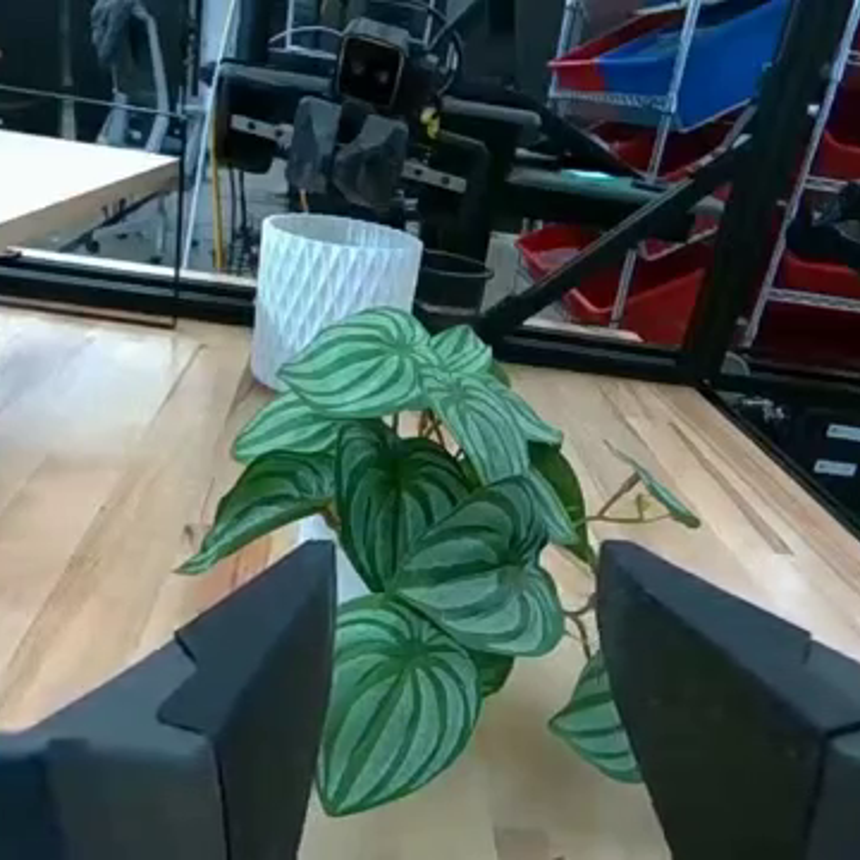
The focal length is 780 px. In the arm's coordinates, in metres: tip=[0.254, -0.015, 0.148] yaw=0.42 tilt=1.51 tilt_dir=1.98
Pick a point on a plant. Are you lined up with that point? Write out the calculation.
Plant: at (445, 510)
Where the gripper would land, going straight down: below the picture
Gap right in the picture ≈ 0.019 m
Gap up in the picture ≈ 0.150 m
Picture right, in the arm's axes = (cos(yaw), sin(yaw)) = (cos(0.42), sin(0.42)) = (0.913, 0.408)
Picture up, in the arm's axes = (-sin(yaw), cos(yaw)) = (-0.408, 0.913)
Move = gap right · picture right + gap up · picture up = 0.019 · (0.913, 0.408) + 0.150 · (-0.408, 0.913) = (-0.044, 0.145) m
New position = tip + move = (0.254, -0.015) + (-0.044, 0.145) = (0.210, 0.130) m
Distance to move = √((-0.044)² + 0.145²) = 0.152 m
Lined up (within 0.02 m)? 0.152 ≥ 0.02, so no
